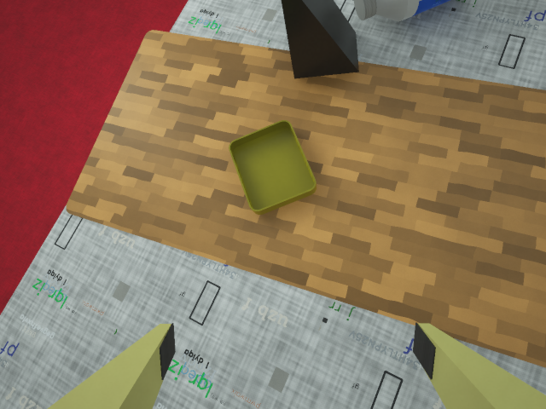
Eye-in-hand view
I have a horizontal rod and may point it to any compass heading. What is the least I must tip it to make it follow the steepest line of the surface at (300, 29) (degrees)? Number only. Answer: 90
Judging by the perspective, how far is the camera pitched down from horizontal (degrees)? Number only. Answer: 72
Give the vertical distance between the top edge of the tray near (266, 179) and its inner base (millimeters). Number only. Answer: 13
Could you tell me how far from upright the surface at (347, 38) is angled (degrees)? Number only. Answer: 28
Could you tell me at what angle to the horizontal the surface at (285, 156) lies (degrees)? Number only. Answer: 0
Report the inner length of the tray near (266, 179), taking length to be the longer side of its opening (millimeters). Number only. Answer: 83
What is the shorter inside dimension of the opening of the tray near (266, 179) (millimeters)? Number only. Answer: 69
